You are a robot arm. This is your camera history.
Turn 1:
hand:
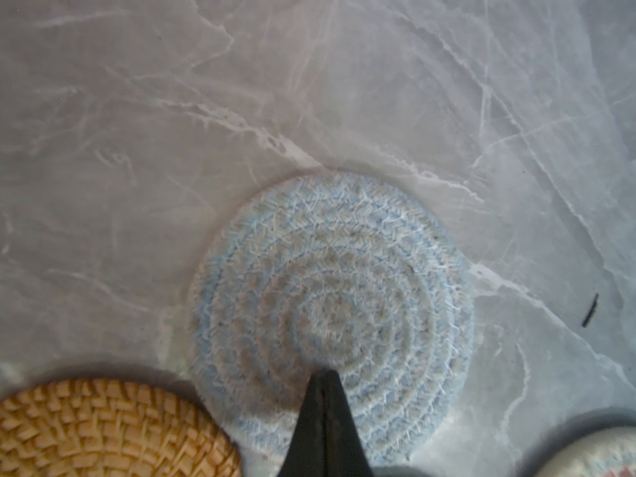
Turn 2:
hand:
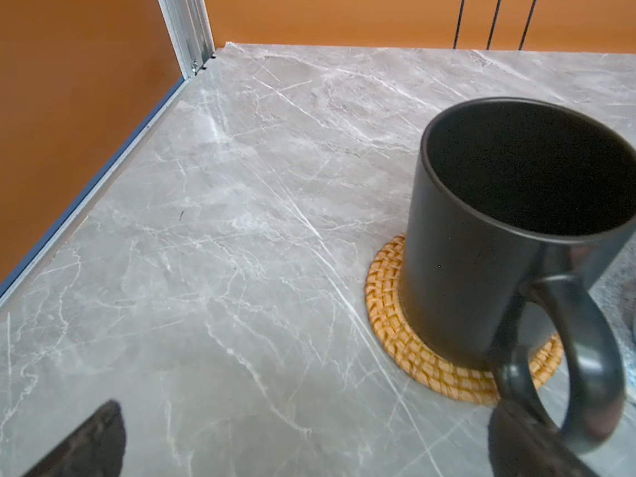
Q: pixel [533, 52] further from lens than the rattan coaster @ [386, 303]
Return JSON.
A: {"result": true}
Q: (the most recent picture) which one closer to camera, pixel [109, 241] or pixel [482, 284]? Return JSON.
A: {"result": "pixel [482, 284]"}
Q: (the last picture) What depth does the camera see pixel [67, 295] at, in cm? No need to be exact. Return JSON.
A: {"result_cm": 25}
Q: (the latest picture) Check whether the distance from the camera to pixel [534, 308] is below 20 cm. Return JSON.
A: {"result": true}
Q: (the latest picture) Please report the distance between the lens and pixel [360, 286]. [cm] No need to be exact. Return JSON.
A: {"result_cm": 24}
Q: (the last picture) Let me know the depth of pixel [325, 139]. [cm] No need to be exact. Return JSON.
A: {"result_cm": 33}
